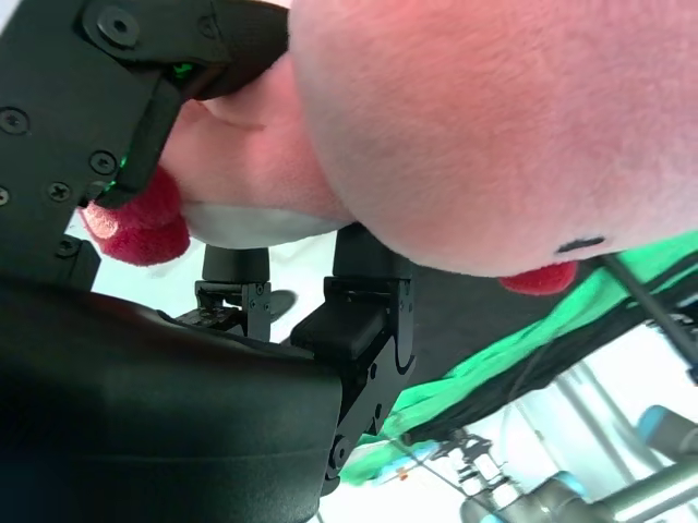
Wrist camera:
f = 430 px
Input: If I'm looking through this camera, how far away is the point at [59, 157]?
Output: 6.0 cm
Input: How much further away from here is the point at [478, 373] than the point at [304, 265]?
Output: 47.4 cm
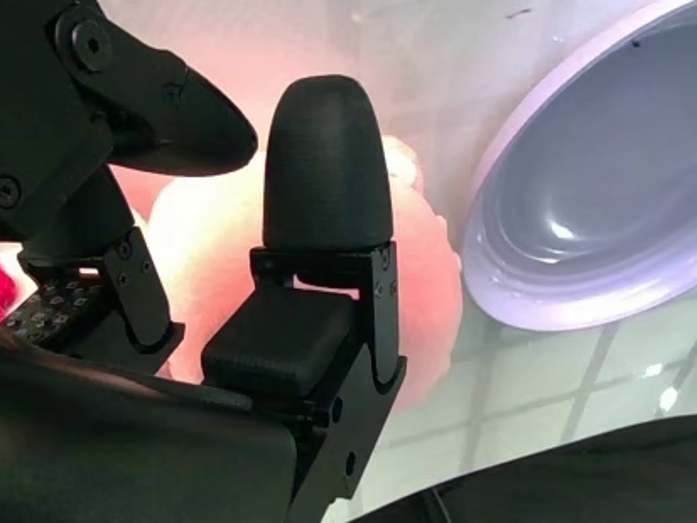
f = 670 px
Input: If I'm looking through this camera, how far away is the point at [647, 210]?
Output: 37.0 cm
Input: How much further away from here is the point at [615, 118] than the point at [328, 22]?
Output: 7.5 cm
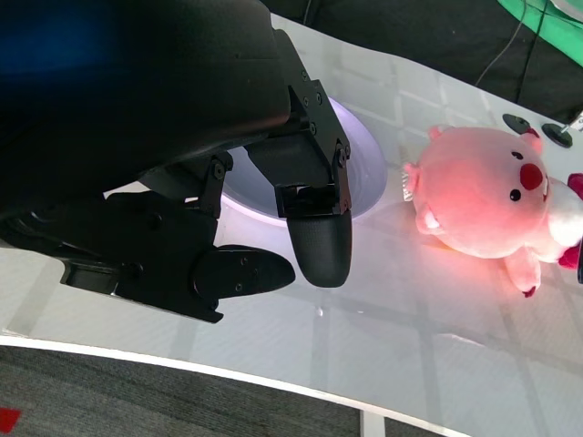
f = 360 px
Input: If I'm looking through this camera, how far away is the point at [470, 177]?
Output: 29.3 cm
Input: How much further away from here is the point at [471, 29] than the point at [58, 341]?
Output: 74.5 cm
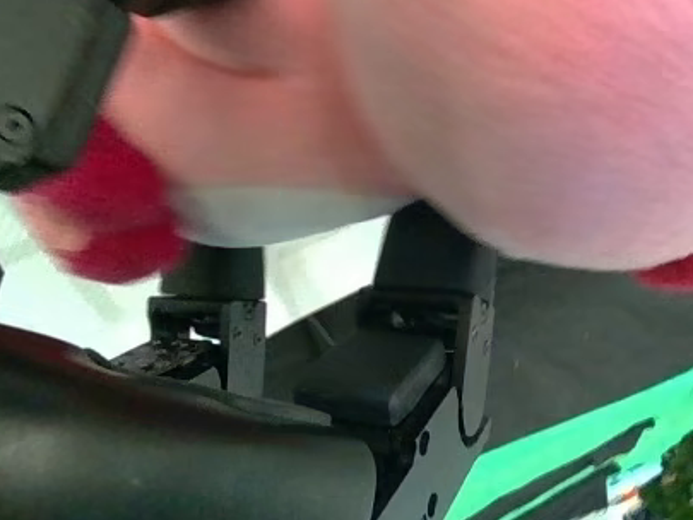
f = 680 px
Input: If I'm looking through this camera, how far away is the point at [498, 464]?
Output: 85.3 cm
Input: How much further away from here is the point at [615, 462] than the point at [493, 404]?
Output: 39.5 cm
